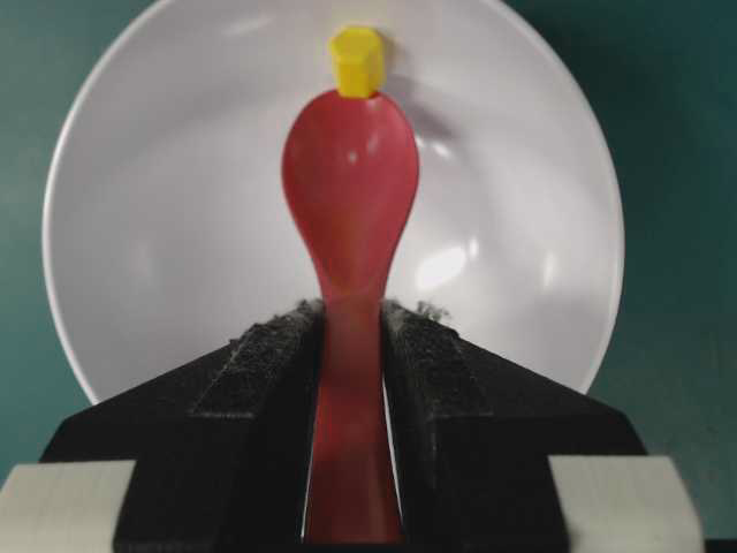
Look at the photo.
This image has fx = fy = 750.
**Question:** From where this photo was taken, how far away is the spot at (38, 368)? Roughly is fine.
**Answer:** 28 centimeters

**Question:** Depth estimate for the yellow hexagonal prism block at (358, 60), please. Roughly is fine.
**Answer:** 19 centimeters

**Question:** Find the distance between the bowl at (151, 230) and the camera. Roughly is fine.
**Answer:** 22 centimeters

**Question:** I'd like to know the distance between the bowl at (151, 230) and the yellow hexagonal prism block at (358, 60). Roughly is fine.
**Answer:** 8 centimeters

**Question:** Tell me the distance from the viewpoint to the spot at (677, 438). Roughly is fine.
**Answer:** 26 centimeters

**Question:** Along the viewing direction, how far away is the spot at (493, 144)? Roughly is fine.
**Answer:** 21 centimeters

